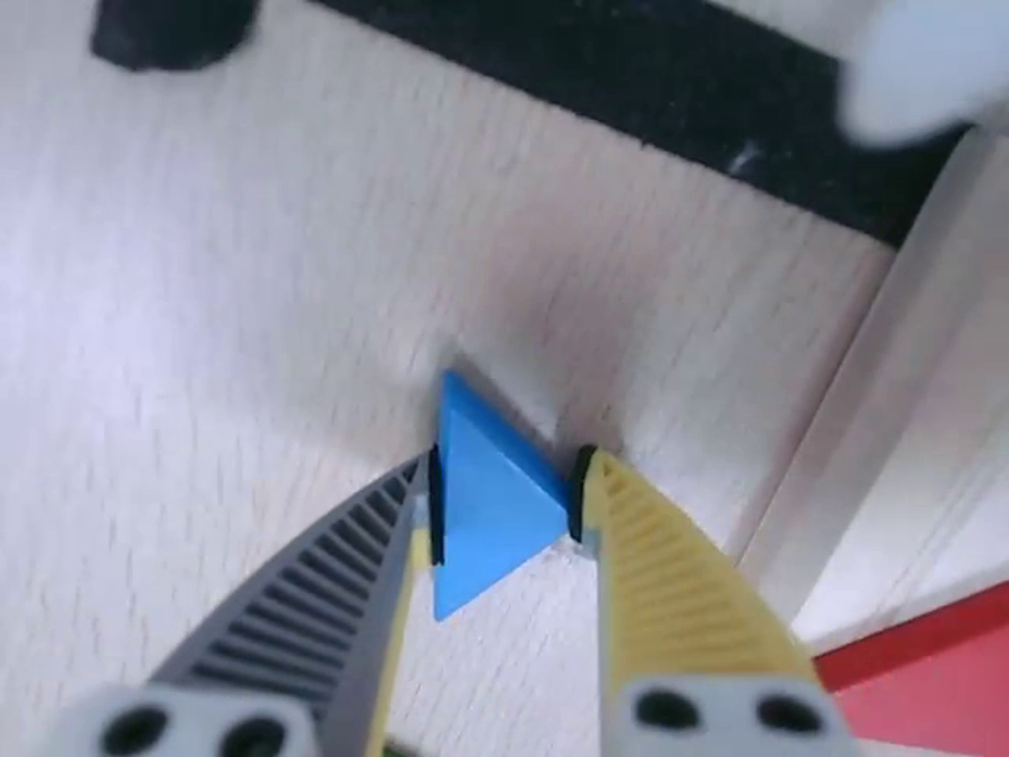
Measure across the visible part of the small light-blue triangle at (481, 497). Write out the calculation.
Physical span ≈ 2.2 cm
Endpoints: (431, 495), (568, 501)
Span in the image = √((568 − 431)² + (501 − 495)²) = 137 px
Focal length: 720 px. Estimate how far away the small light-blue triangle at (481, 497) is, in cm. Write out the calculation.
Distance from the camera = focal length × physical span / span in the image = 720 × 2.2 / 137 = 11.6 cm
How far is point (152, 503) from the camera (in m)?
0.12
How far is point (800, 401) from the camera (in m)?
0.12
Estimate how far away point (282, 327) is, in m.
0.10
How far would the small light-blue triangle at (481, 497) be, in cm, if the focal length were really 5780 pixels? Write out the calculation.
Distance from the camera = focal length × physical span / span in the image = 5780 × 2.2 / 137 = 92.8 cm
